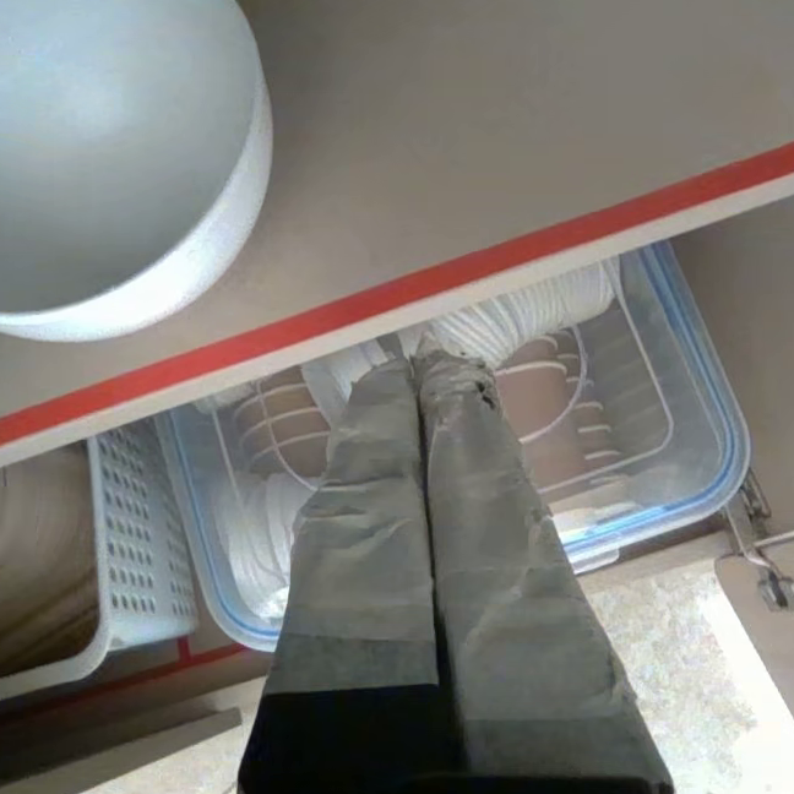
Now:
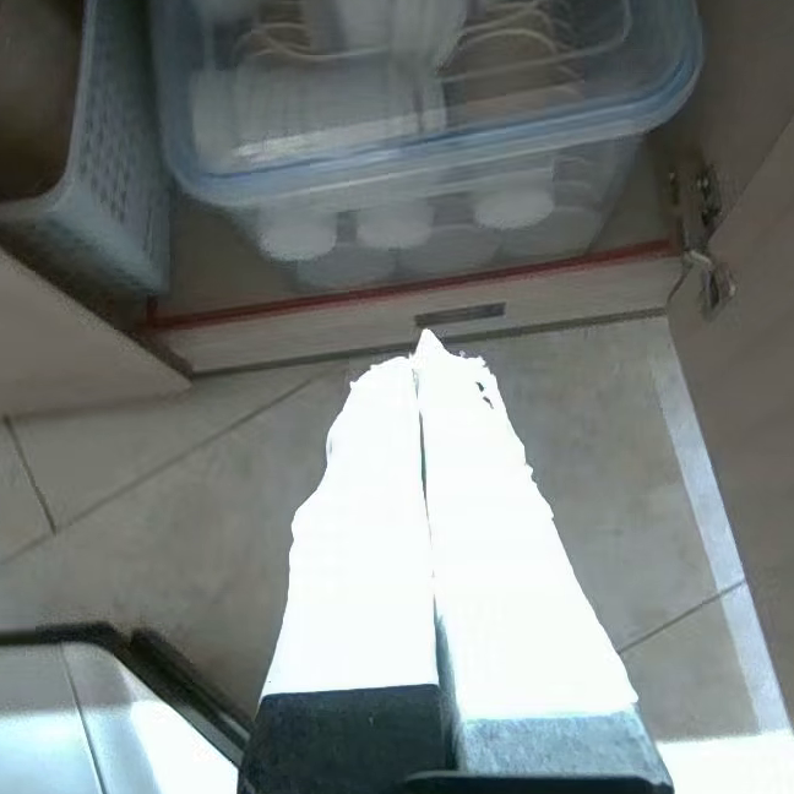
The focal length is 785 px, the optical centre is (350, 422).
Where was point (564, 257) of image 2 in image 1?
hidden
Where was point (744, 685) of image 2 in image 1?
out of view
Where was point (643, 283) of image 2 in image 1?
[689, 556]
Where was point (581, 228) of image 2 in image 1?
hidden
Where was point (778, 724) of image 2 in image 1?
out of view
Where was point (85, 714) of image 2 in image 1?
out of view
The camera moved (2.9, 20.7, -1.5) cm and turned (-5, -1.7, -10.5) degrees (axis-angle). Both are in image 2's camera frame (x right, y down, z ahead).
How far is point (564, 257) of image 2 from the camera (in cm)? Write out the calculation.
Match in image 1: hidden, so can't triangulate
Estimated depth ≈ 61.9 cm
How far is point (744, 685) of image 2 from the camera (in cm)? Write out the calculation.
Match in image 1: out of view, so can't triangulate
Estimated depth ≈ 62.4 cm
